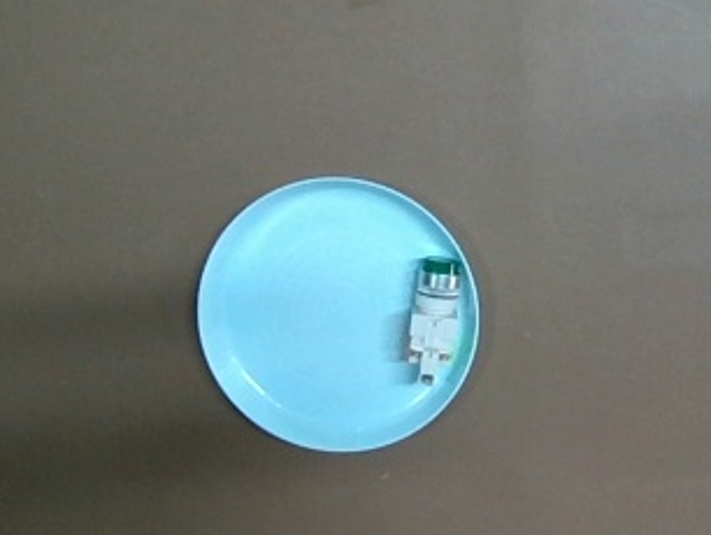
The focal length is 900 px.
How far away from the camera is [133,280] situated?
627 mm

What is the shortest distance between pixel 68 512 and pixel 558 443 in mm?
350

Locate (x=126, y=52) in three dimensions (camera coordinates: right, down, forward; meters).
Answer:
(-0.145, -0.138, 0.601)

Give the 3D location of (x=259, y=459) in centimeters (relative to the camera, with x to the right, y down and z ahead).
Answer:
(-6.6, 13.4, 63.9)

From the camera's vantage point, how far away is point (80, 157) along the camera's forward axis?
2.025ft

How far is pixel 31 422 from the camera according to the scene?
25.76 inches

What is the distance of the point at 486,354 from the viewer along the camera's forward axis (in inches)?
23.87

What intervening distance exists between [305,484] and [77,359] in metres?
0.178

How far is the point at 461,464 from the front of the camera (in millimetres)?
622

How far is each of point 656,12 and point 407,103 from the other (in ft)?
0.553

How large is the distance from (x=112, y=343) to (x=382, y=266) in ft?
0.633

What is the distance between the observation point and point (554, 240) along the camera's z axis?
587 millimetres

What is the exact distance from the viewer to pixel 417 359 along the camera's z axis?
1.899ft

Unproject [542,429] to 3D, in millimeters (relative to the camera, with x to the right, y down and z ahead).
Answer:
(129, 112, 611)

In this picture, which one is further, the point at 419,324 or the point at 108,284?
the point at 108,284

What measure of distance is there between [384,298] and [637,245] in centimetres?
17.2

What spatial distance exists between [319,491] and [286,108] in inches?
10.42

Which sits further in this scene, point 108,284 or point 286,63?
point 108,284

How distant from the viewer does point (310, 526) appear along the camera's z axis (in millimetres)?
643

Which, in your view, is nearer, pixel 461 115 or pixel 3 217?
pixel 461 115

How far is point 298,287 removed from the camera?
61.0 cm
